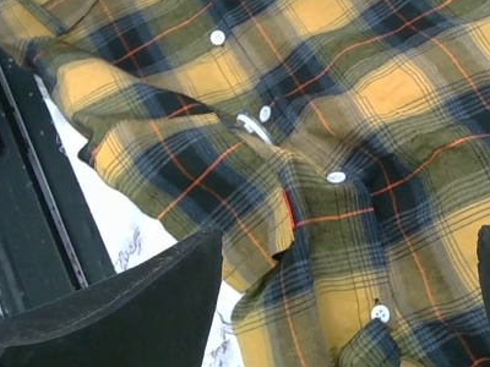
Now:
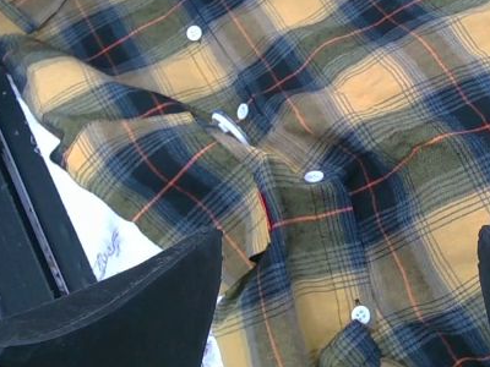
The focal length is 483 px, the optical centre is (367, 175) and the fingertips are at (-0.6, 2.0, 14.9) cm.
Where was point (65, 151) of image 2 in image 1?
[94, 149]
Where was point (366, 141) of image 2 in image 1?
[389, 143]
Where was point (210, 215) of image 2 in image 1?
[233, 214]
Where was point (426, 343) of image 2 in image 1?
[445, 342]
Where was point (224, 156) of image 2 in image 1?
[249, 156]
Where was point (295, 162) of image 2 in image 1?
[318, 163]
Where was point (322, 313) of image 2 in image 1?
[342, 312]
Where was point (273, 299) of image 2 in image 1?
[296, 296]
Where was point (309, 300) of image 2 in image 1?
[330, 298]
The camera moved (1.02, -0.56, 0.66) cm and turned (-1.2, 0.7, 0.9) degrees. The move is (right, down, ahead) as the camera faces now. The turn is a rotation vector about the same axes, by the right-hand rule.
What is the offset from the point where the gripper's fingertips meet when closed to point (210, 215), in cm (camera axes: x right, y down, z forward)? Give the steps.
Match in image 1: (233, 214)
Lens distortion: small, but there's too little parallax to triangulate reliably
Estimated depth: about 31.2 cm
Right of the camera = (x - centre x) * depth / focal length = (210 - 367) * 31.2 / 483 = -10.1 cm
Down from the camera = (y - centre y) * depth / focal length = (215 - 175) * 31.2 / 483 = 2.6 cm
Offset = (right, down, depth) - fingertips = (-10.1, 2.6, 31.2) - (-0.6, 2.0, 14.9) = (-9.5, 0.6, 16.3) cm
If I closed now, would that point be between the fingertips? no
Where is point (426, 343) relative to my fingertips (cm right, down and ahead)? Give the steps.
Match in image 1: (445, 342)
Lens distortion: small
Corrected for the turn = (445, 342) rotated by (1.2, -0.7, -0.9) degrees = (441, 329)
Shift in x = 441 - 426 = 15 px
Pixels from centre = 441 - 367 = 74 px
Depth = (focal length * move right - pixels from centre * move ahead) / shift = (483 * 1.02 - 74 * 0.66) / 15 = (492.66 - 48.84) / 15 = 443.82 / 15 = 29.6 cm
Right of the camera = (x - centre x) * depth / focal length = (426 - 367) * 29.6 / 483 = 3.6 cm
Down from the camera = (y - centre y) * depth / focal length = (343 - 175) * 29.6 / 483 = 10.3 cm
Offset = (right, down, depth) - fingertips = (3.6, 10.3, 29.6) - (-0.6, 2.0, 14.9) = (4.2, 8.3, 14.7) cm
If I closed now, would that point be between the fingertips? no
